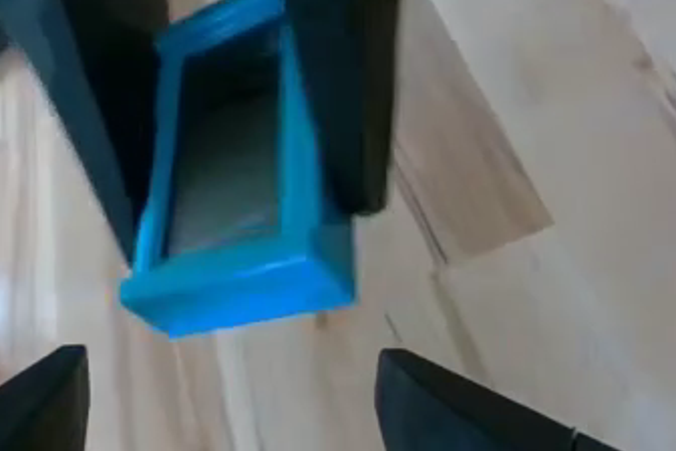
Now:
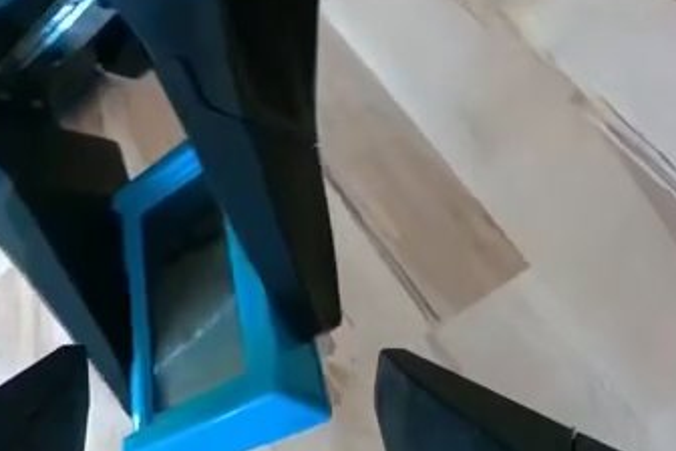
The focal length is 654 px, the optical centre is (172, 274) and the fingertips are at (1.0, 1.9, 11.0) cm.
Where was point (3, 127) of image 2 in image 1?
out of view
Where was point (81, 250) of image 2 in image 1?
[113, 80]
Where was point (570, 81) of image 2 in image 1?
[641, 47]
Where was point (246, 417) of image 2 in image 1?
[267, 278]
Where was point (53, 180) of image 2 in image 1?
out of view
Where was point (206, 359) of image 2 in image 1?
[229, 214]
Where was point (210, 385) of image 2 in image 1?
[232, 239]
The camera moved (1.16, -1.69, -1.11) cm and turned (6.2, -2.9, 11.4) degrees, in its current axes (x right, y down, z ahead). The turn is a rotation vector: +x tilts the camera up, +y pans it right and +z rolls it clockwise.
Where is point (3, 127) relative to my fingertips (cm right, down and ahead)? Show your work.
Same point in image 1: out of view, so can't triangulate
Depth by eye: about 14.3 cm
Right of the camera = (x - centre x) * depth / focal length = (3 - 172) * 14.3 / 654 = -3.7 cm
Down from the camera = (y - centre y) * depth / focal length = (127 - 274) * 14.3 / 654 = -3.2 cm
Offset = (right, down, depth) - fingertips = (-3.7, -3.2, 14.3) - (1.0, 1.9, 11.0) = (-4.7, -5.1, 3.3) cm
Between the fingers? no
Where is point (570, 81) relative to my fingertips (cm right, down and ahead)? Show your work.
Same point in image 1: (641, 47)
Lens distortion: small
Corrected for the turn = (641, 47) rotated by (-6.2, 2.9, -11.4) degrees = (625, 27)
Parallax in x = 625 - 570 = 55 px
Pixels from centre = 625 - 172 = 453 px
Depth = (focal length * move right - pixels from centre * move ahead) / parallax = (654 * 1.16 - 453 * (-1.11)) / 55 = (758.64 - (-502.83)) / 55 = 1261.47 / 55 = 22.9 cm
Right of the camera: about 14.1 cm
Down from the camera: about -6.9 cm
Offset = (right, down, depth) - fingertips = (14.1, -6.9, 22.9) - (1.0, 1.9, 11.0) = (13.1, -8.8, 11.9) cm
Between the fingers? no
